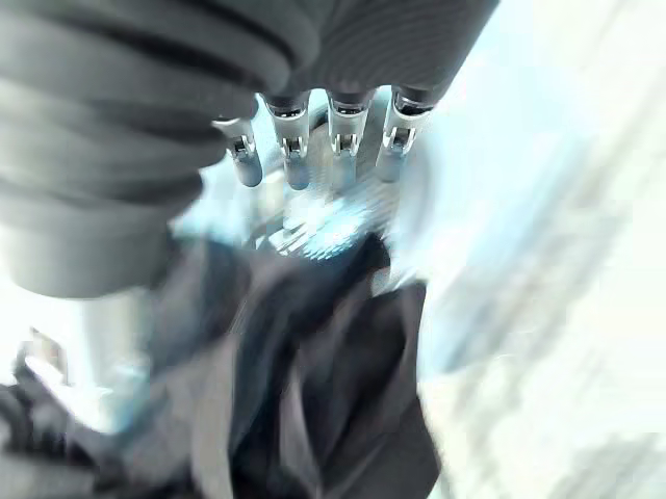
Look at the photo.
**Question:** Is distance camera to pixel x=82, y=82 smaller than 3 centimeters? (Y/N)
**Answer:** N

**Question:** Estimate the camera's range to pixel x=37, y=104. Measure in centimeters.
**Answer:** approximately 6.3 centimeters

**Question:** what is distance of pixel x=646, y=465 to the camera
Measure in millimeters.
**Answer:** approximately 460 millimeters

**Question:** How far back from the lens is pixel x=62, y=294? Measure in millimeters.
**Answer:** approximately 151 millimeters

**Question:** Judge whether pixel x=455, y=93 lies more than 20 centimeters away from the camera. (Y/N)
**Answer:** Y

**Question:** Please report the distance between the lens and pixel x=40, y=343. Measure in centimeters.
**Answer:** approximately 17.1 centimeters

